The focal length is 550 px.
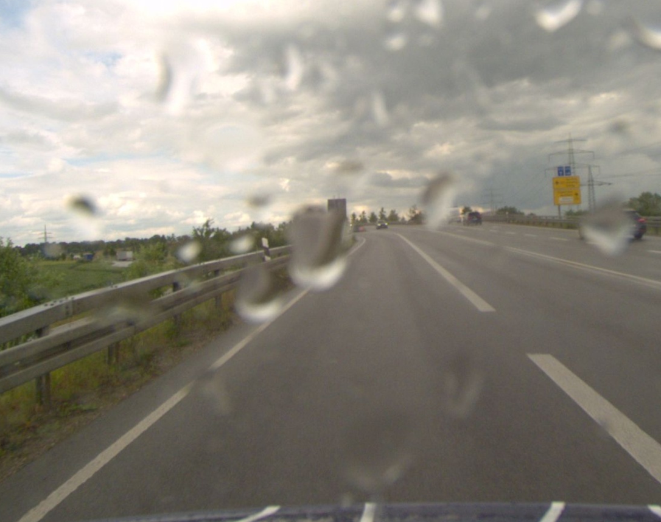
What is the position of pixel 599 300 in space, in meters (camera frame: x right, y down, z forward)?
(4.98, 0.73, 9.93)

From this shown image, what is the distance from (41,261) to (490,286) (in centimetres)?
1454

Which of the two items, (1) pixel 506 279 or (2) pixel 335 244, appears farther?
(2) pixel 335 244

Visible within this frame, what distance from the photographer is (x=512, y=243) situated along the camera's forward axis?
28.6m

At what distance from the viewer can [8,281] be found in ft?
58.6

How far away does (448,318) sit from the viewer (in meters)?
9.09

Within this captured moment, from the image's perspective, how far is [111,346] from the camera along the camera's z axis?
5996mm

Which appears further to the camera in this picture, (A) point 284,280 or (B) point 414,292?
(A) point 284,280

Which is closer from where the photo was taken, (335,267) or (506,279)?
(506,279)

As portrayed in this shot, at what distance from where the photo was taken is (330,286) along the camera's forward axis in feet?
47.7

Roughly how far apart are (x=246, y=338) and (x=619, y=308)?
6233 mm

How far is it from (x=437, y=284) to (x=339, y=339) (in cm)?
609

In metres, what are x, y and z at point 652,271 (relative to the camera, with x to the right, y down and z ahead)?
(8.51, 0.28, 14.02)

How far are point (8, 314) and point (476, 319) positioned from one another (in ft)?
47.5

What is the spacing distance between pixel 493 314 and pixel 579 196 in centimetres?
4311

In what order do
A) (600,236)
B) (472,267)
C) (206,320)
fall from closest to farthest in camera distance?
(206,320)
(472,267)
(600,236)

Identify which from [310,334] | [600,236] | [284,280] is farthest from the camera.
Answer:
[600,236]

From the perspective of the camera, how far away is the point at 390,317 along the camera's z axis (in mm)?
9397

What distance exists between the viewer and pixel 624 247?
21.4 meters

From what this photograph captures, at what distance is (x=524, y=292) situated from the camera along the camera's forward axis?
1157 centimetres

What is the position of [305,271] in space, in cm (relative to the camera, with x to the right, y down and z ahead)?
(-81, 33, 1938)

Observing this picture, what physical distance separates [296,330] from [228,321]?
1.57 meters

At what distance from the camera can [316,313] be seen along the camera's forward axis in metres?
10.4
